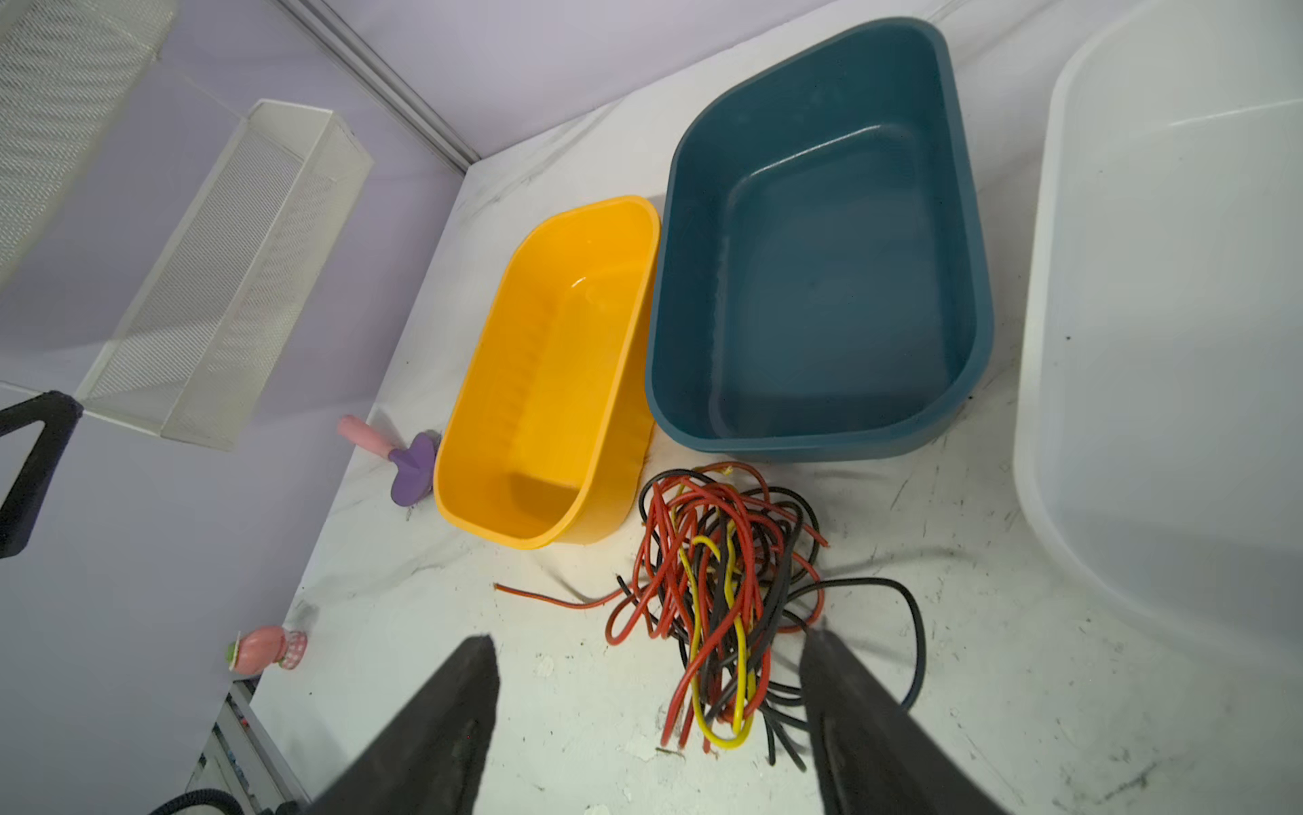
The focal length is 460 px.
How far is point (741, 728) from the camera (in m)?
0.19
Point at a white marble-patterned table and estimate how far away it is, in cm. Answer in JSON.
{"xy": [1022, 671], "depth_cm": 18.6}
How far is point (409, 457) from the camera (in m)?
0.49
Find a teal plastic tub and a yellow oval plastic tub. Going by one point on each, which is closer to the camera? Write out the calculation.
Teal plastic tub: pixel (811, 282), depth ~ 30.0 cm
Yellow oval plastic tub: pixel (557, 367), depth ~ 41.0 cm
Compare the depths: 30.0 < 41.0
Closer to the camera: teal plastic tub
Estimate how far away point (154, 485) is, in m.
0.48
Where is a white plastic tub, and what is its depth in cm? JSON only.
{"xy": [1162, 318], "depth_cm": 19.9}
